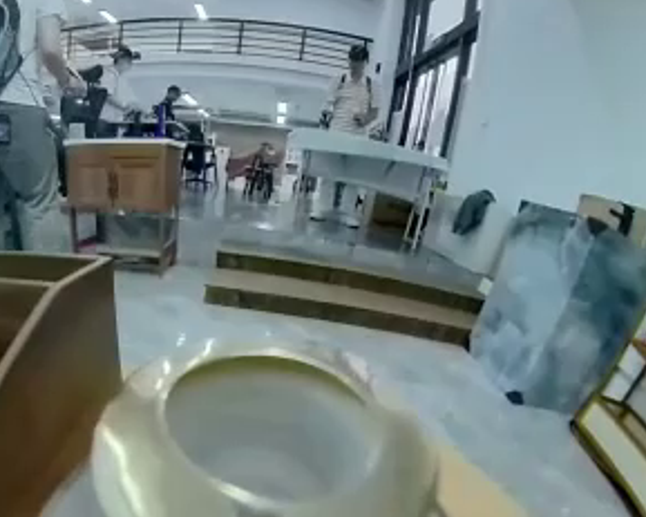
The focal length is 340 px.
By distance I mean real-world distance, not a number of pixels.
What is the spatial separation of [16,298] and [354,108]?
3.280 meters

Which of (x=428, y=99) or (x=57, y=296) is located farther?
(x=428, y=99)

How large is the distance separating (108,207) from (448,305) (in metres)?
1.963

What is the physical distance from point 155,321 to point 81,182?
0.964 meters

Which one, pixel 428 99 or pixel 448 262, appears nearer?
pixel 448 262

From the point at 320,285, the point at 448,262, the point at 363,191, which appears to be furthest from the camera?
the point at 363,191

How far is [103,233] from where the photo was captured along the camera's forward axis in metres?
1.877

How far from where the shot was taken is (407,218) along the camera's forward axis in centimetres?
340.7

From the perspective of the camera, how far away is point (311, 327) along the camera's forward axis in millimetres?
1538

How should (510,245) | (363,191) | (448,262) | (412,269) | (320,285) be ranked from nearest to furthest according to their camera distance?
(510,245)
(320,285)
(412,269)
(448,262)
(363,191)

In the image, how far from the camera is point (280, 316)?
1569 mm

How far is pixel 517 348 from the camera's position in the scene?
1369mm

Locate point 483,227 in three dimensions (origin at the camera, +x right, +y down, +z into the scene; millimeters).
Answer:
(1064, -244, 2351)

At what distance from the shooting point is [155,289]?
5.175 feet

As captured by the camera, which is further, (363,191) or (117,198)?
(363,191)

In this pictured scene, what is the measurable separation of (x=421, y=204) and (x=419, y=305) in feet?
4.236

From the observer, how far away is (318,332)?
149.6 cm

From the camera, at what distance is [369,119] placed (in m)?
3.114

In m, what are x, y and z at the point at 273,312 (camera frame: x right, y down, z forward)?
(-0.228, 0.249, 1.601)

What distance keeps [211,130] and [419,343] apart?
4.492 meters

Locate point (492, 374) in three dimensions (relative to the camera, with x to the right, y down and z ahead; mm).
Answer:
(782, 466, 1455)

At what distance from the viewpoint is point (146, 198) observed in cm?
166.2

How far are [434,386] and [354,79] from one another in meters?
2.733
